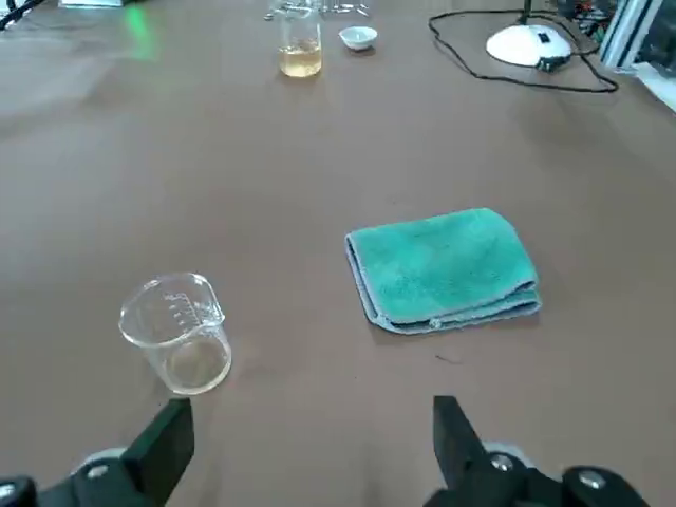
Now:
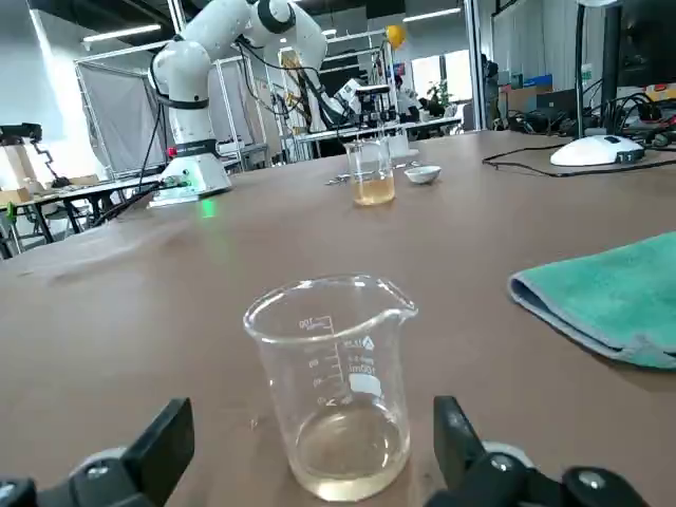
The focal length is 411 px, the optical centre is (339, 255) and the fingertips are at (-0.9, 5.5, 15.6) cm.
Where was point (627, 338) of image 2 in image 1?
[390, 306]
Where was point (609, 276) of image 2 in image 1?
[411, 247]
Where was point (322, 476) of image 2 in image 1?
[184, 384]
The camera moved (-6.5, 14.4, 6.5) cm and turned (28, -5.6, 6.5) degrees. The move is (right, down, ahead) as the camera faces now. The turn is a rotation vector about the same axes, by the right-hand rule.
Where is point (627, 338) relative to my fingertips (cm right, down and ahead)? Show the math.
Match in image 1: (390, 306)
Lens distortion: small
Corrected for the turn = (390, 306) rotated by (-28, 5.6, -6.5) degrees = (468, 536)
Shift in y = 536 - 338 = 198 px
Pixels from centre = 536 - 255 = 281 px
Depth = (focal length · move down - pixels from centre · move ahead) / shift = (411 · 14.4 - 281 · 6.5) / 198 = (5918.4 - 1826.5) / 198 = 4091.9 / 198 = 20.7 cm
Right of the camera ≈ 14.7 cm
Down from the camera ≈ 4.2 cm
Offset = (right, down, depth) - fingertips = (14.7, 4.2, 20.7) - (-0.9, 5.5, 15.6) = (15.6, -1.3, 5.1) cm
Between the fingers? no
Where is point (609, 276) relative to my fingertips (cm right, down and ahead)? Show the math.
Match in image 1: (411, 247)
Lens distortion: small
Corrected for the turn = (411, 247) rotated by (-28, 5.6, -6.5) degrees = (476, 453)
Shift in y = 453 - 276 = 177 px
Pixels from centre = 453 - 255 = 198 px
Depth = (focal length · move down - pixels from centre · move ahead) / shift = (411 · 14.4 - 198 · 6.5) / 177 = (5918.4 - 1287) / 177 = 4631.4 / 177 = 26.2 cm
Right of the camera ≈ 17.5 cm
Down from the camera ≈ 1.3 cm
Offset = (right, down, depth) - fingertips = (17.5, 1.3, 26.2) - (-0.9, 5.5, 15.6) = (18.4, -4.2, 10.6) cm
Between the fingers? no
